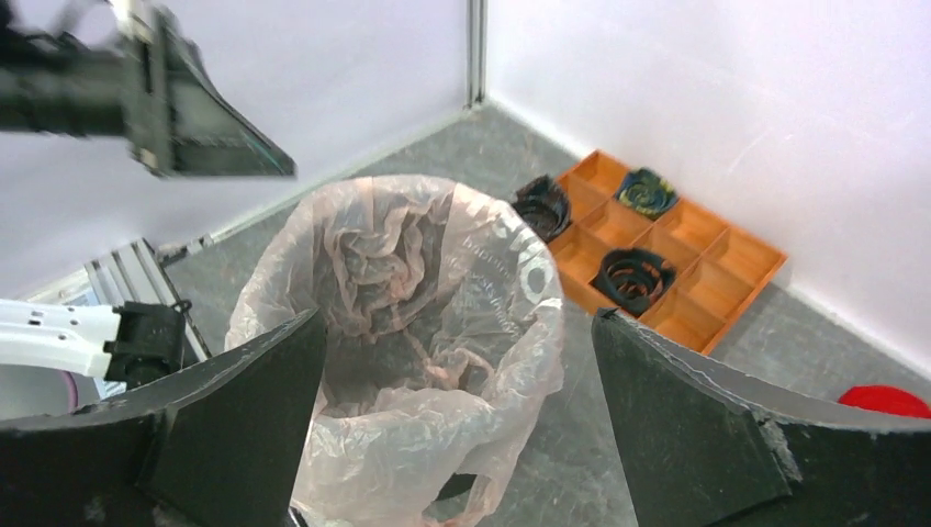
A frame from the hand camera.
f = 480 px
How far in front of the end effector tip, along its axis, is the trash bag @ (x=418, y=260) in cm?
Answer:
22.1cm.
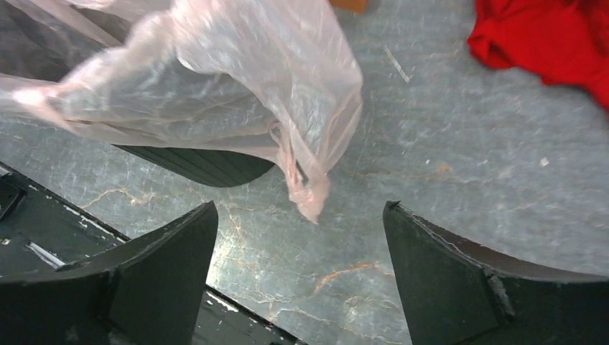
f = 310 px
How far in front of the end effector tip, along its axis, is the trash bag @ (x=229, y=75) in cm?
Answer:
6.1cm.
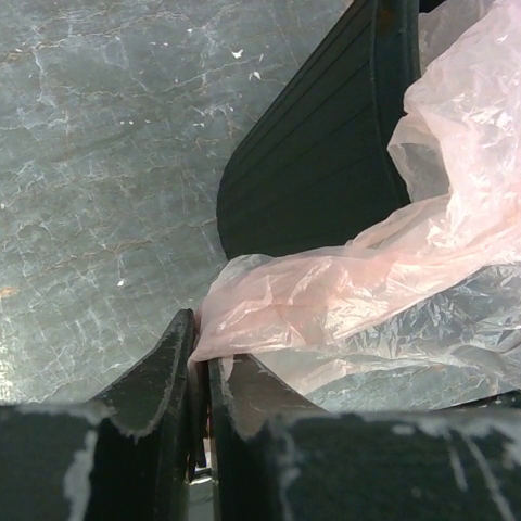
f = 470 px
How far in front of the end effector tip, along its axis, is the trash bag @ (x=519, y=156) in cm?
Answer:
1.5cm.
